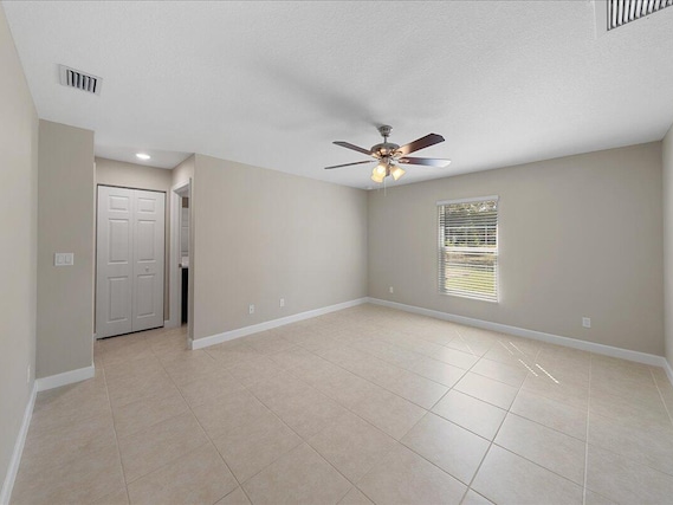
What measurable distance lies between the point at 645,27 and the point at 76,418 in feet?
14.7

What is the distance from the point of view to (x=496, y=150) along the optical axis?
10.9ft

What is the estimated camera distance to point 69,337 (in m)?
2.61

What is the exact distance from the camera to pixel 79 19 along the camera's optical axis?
139 cm

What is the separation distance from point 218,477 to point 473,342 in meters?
3.32

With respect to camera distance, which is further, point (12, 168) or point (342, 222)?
point (342, 222)

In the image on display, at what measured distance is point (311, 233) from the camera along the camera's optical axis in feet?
16.0

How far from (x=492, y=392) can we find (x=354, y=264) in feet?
11.7

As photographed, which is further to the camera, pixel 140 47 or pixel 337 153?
pixel 337 153

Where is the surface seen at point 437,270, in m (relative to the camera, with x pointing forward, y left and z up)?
(4.80, -1.79, -0.32)

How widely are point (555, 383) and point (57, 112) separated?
526cm

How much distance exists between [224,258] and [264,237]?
2.32ft

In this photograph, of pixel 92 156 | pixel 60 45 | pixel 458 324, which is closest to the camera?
pixel 60 45

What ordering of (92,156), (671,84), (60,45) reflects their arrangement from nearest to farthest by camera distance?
(60,45), (671,84), (92,156)

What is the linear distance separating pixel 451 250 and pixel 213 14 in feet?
14.4

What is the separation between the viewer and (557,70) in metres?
1.78

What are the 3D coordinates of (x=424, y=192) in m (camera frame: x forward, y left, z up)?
(4.93, -1.60, 1.11)

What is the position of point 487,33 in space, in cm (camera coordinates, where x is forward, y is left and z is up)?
(147, -82, 119)

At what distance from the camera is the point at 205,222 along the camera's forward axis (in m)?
3.50

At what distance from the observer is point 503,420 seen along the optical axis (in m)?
2.09

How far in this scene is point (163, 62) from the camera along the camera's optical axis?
67.3 inches

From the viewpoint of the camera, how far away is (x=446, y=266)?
4.73 metres

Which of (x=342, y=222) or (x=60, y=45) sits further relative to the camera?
(x=342, y=222)
